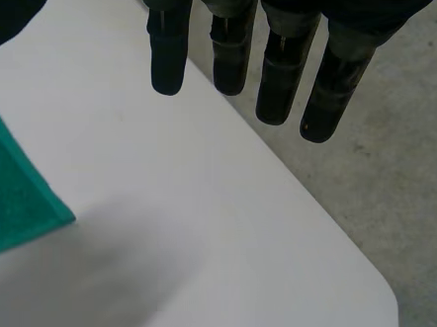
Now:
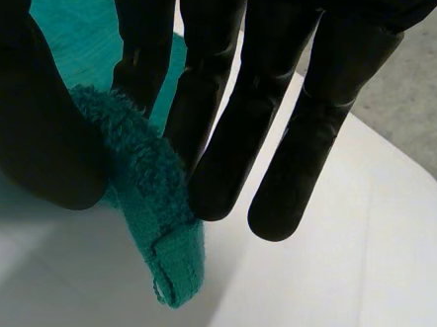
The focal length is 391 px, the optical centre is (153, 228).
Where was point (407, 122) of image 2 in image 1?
[376, 236]
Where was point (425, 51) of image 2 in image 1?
[397, 186]
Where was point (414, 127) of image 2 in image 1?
[381, 242]
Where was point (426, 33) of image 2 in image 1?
[399, 173]
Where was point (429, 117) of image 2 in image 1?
[393, 237]
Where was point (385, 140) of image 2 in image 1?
[356, 248]
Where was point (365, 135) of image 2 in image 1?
[340, 242]
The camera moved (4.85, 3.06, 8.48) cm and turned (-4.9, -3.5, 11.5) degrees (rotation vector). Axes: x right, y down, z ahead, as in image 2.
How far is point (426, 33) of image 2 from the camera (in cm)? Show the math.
In image 1: (399, 173)
Lens distortion: small
Corrected for the turn = (399, 173) rotated by (4.9, 3.5, -11.5) degrees = (419, 82)
Shift in y = 82 - 33 = 49 px
Pixels from centre = 82 - 228 = -146 px
Depth = (focal length × move down - pixels from centre × move ahead) / shift = (391 × 3.06 - (-146) × 8.48) / 49 = (1196.46 - (-1238.08)) / 49 = 2434.54 / 49 = 49.7 cm
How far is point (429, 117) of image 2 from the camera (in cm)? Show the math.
In image 1: (393, 237)
Lens distortion: small
Corrected for the turn = (393, 237) rotated by (4.9, 3.5, -11.5) degrees = (422, 151)
Shift in y = 151 - 117 = 34 px
Pixels from centre = 151 - 228 = -77 px
Depth = (focal length × move down - pixels from centre × move ahead) / shift = (391 × 3.06 - (-77) × 8.48) / 34 = (1196.46 - (-652.96)) / 34 = 1849.42 / 34 = 54.4 cm
